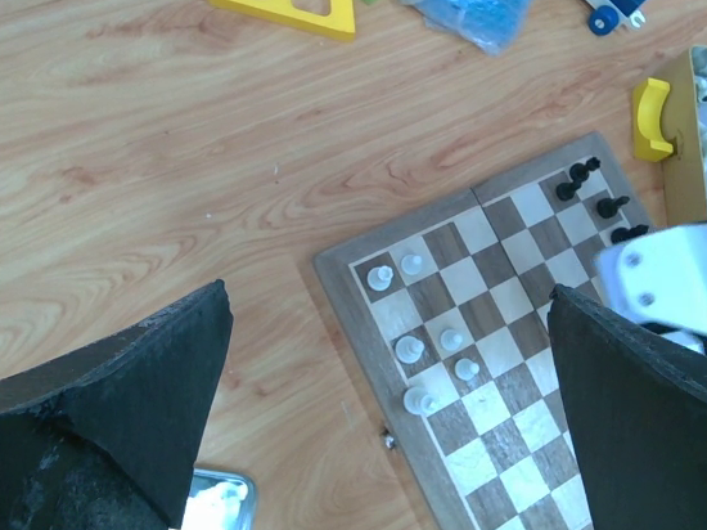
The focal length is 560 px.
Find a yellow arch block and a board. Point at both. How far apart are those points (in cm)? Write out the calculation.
Yellow arch block: pixel (651, 90), depth ≈ 53.5 cm
Board: pixel (507, 241), depth ≈ 45.4 cm
Offset in the image plane ≈ 21.3 cm
Depth offset = 53.5 - 45.4 = 8.1 cm
Total distance = √(offset in the image plane² + depth offset²) = √(21.3² + 8.1²) = 22.8 cm
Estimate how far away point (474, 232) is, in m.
0.450
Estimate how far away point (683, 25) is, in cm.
59.6
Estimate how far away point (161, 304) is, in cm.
40.6
